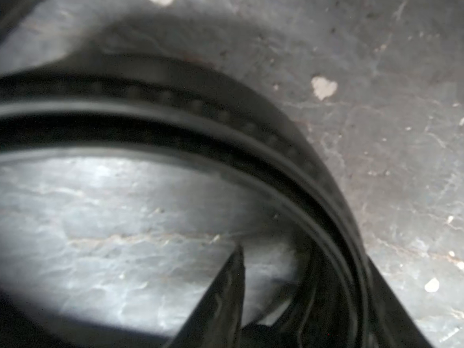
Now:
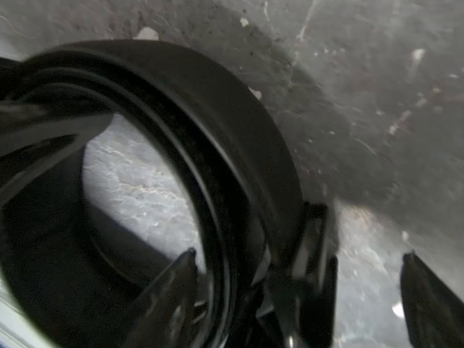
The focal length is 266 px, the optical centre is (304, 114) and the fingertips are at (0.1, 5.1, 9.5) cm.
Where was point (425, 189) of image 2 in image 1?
out of view
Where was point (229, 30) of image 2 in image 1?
out of view
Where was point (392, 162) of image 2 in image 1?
[455, 154]
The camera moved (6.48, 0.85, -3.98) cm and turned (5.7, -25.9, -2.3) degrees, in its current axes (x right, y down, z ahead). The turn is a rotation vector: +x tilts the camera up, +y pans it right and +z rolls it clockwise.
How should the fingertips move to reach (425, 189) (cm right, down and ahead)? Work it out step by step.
Same point in image 1: out of view, so can't triangulate
Depth ≈ 10.7 cm
Right of the camera ≈ 4.9 cm
Down from the camera ≈ 2.8 cm
From the fingertips = (right, down, depth) − fingertips = (4.9, 2.8, 10.7) − (0.1, 5.1, 9.5) = (4.8, -2.3, 1.2) cm
Would the fingertips close on that exact spot? no
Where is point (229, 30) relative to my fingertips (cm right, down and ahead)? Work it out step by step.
Same point in image 1: out of view, so can't triangulate
Depth ≈ 10.8 cm
Right of the camera ≈ -3.1 cm
Down from the camera ≈ -3.2 cm
From the fingertips = (right, down, depth) − fingertips = (-3.1, -3.2, 10.8) − (0.1, 5.1, 9.5) = (-3.2, -8.3, 1.3) cm
Would the fingertips close on that exact spot? no
